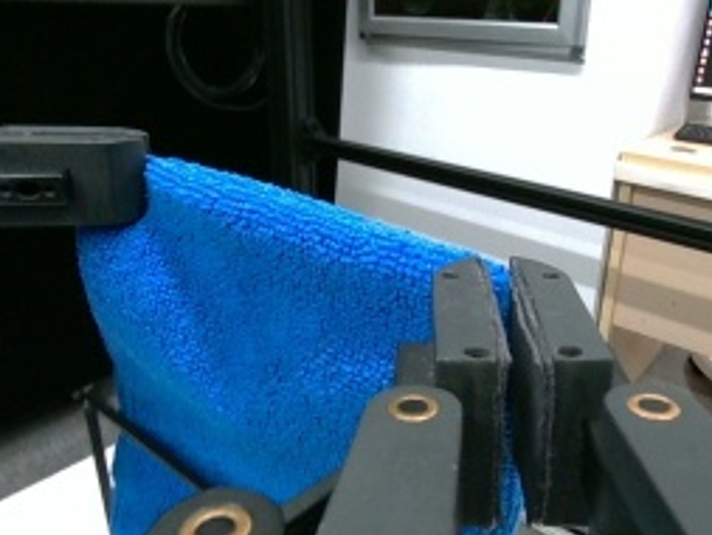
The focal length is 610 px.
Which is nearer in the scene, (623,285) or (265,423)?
(265,423)

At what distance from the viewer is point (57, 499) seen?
54.8cm

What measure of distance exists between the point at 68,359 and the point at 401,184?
3.094 feet

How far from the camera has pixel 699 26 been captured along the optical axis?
1417 millimetres

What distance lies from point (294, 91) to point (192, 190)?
129.3 centimetres

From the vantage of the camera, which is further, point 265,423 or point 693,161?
point 693,161

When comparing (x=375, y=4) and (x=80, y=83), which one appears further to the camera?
(x=375, y=4)

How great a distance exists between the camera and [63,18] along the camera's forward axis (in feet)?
4.070

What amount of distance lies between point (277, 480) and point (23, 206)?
0.103 m

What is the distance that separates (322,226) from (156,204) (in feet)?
0.192

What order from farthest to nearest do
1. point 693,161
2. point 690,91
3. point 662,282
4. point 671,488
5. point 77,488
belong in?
1. point 690,91
2. point 662,282
3. point 693,161
4. point 77,488
5. point 671,488

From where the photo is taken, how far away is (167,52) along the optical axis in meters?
1.393

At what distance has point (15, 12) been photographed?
1184 mm

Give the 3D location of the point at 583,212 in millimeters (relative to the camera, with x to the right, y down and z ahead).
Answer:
(387, -93, 996)

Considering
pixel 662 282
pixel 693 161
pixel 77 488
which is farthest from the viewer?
pixel 662 282

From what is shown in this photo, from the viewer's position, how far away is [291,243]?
0.159m

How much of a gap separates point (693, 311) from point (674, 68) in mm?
585

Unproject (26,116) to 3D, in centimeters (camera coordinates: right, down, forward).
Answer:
(-61.5, -28.6, 125.2)

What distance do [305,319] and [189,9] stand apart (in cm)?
141.4

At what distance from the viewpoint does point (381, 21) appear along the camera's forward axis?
60.92 inches

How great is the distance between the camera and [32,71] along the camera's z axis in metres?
1.233

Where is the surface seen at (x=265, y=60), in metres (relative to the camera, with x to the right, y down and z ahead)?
(-0.197, -0.468, 1.423)

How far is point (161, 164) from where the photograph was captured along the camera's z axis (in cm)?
18.8
